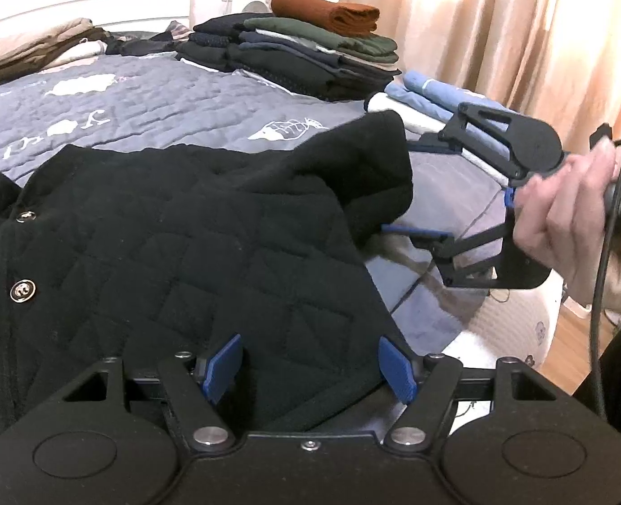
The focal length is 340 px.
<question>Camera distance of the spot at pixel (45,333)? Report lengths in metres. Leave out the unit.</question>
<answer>0.131</answer>
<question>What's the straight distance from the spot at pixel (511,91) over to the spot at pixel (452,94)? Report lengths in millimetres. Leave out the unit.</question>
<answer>840</answer>
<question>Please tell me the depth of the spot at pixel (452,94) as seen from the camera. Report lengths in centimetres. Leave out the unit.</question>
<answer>47.8</answer>
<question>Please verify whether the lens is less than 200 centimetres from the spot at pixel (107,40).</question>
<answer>Yes</answer>
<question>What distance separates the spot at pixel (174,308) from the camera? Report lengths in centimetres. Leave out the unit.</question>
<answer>16.0</answer>
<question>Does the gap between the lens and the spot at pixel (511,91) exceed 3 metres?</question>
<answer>No</answer>
